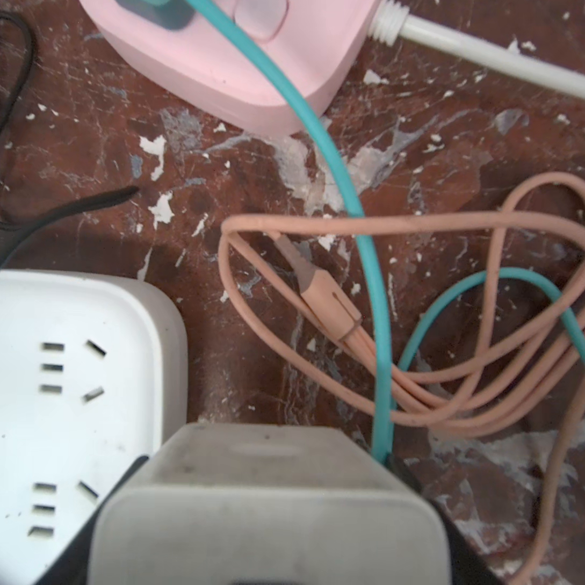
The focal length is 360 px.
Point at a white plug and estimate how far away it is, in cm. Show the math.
Location: (262, 526)
Endpoints: (107, 503), (428, 503)
Size in the image = 428 - 107 = 321 px
Real size ≈ 5.1 cm
Depth = focal length × real size / size in the image = 360 × 5.1 / 321 = 5.7 cm
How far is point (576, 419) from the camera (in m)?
0.12
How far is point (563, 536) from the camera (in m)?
0.13
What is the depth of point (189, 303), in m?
0.14
